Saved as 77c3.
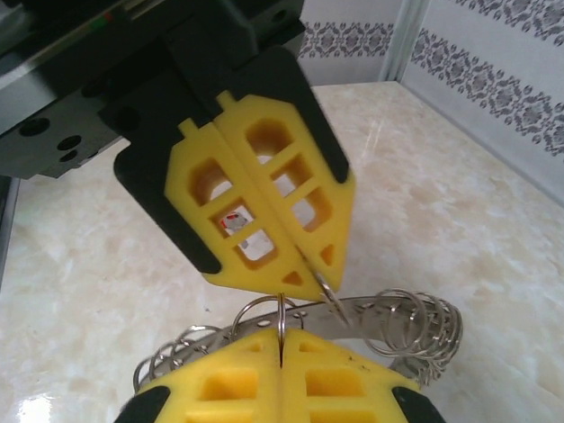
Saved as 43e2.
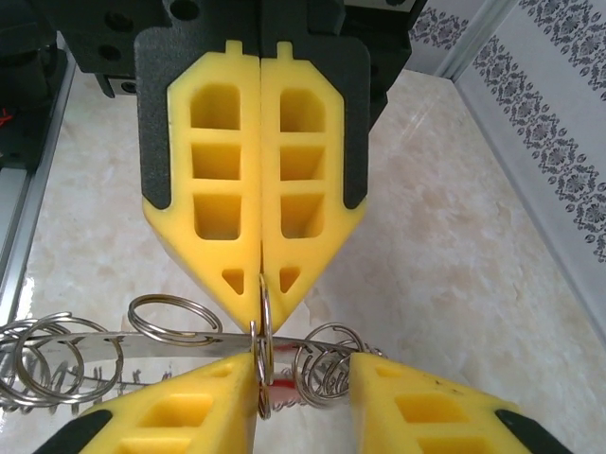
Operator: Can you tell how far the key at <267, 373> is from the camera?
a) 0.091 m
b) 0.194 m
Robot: a)
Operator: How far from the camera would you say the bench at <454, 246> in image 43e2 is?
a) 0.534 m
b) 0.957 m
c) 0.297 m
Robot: a)
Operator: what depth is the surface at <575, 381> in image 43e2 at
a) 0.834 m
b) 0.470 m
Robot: b)
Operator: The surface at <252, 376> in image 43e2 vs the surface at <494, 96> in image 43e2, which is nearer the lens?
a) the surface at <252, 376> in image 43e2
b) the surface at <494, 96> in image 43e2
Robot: a)
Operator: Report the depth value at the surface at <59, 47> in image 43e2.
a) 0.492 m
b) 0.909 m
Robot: a)
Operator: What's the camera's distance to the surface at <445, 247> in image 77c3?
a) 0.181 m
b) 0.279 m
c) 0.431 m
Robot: c)
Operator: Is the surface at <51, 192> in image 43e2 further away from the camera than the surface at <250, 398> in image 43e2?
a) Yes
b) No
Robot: a)
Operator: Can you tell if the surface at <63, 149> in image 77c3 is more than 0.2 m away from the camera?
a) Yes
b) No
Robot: b)
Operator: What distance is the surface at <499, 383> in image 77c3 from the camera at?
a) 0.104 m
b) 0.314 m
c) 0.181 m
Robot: b)
